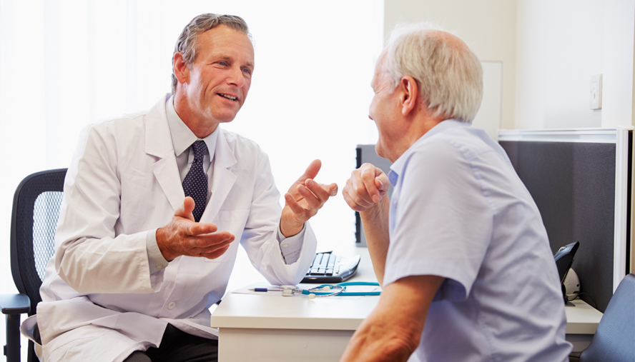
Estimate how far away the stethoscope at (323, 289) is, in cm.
124.1
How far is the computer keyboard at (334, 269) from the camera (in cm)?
148.5
